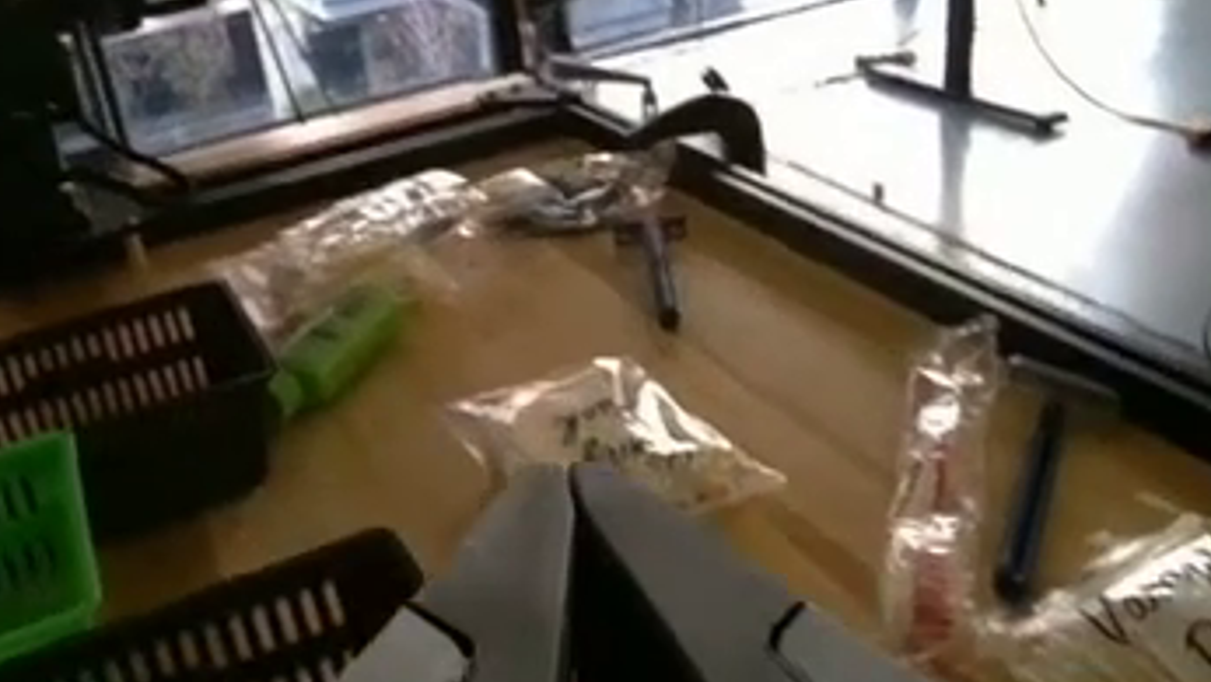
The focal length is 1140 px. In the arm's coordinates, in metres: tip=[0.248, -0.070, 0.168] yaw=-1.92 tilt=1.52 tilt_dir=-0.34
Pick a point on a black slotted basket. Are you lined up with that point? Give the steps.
Black slotted basket: at (138, 414)
Going straight down, the gripper lands: below the picture
Offset right in the picture ≈ -0.155 m
Offset up in the picture ≈ 0.271 m
Picture right, in the arm's axes = (cos(yaw), sin(yaw)) = (cos(-1.92), sin(-1.92)) = (-0.342, -0.940)
Picture up, in the arm's axes = (-sin(yaw), cos(yaw)) = (0.940, -0.342)
Move = offset right * picture right + offset up * picture up = -0.155 * (-0.342, -0.940) + 0.271 * (0.940, -0.342) = (0.308, 0.053) m
New position = tip + move = (0.248, -0.070) + (0.308, 0.053) = (0.556, -0.017) m
Distance to move = sqrt(0.308^2 + 0.053^2) = 0.313 m
Lined up (within 0.02 m)? 0.313 >= 0.02, so no
